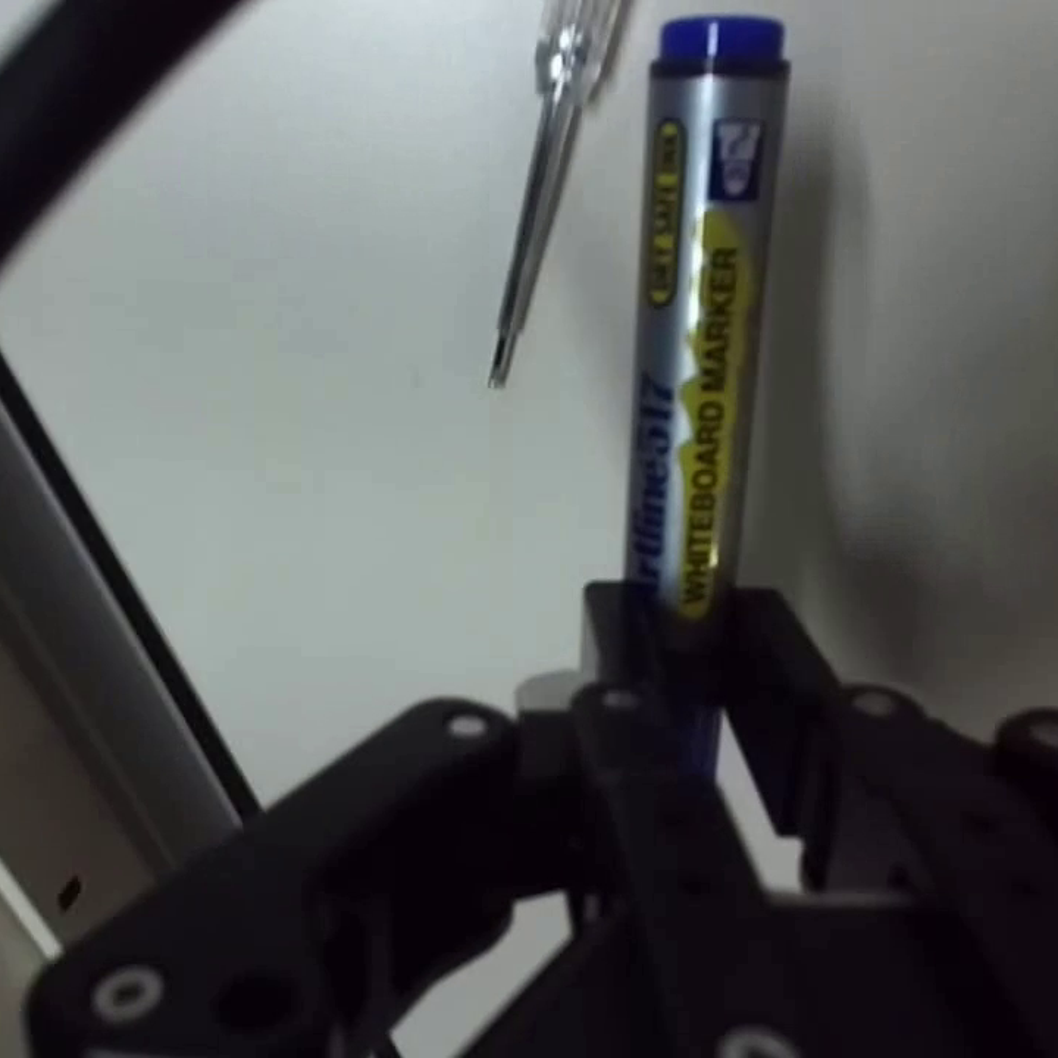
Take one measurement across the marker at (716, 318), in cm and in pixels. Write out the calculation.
Real span ≈ 1.7 cm
Edge pixels: (638, 311), (760, 322)
Apparent span = √((760 - 638)² + (322 - 311)²) = 122 px
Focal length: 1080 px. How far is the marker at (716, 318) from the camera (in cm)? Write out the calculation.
Distance = focal length × real span / apparent span = 1080 × 1.7 / 122 = 15.0 cm
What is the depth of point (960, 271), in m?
0.228
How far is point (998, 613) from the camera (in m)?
0.266
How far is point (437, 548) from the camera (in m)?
0.287
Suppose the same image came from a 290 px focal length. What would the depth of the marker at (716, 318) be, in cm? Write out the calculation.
Distance = focal length × real span / apparent span = 290 × 1.7 / 122 = 4.0 cm
